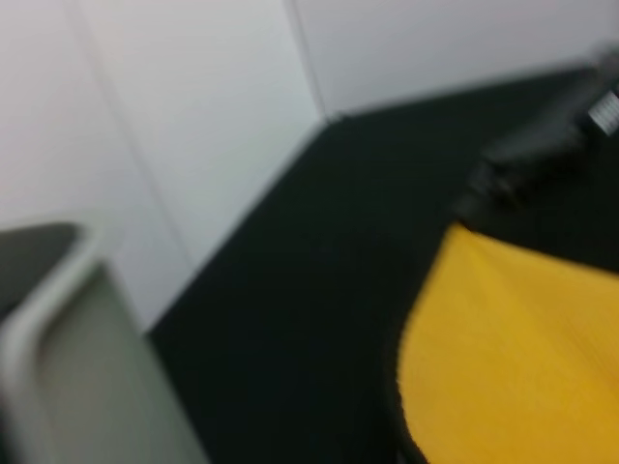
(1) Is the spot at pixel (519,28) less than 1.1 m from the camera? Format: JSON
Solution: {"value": true}
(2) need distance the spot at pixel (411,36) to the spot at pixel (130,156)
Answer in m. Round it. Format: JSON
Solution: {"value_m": 0.44}
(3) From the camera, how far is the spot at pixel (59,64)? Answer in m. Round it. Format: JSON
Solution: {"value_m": 0.49}
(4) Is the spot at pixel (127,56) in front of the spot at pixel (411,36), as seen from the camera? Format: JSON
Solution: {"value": true}
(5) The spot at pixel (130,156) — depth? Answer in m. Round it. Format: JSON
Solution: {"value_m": 0.54}
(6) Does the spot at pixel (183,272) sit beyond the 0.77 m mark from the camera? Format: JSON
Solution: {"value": false}
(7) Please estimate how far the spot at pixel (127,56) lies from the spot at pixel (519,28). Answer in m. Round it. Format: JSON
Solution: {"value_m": 0.50}
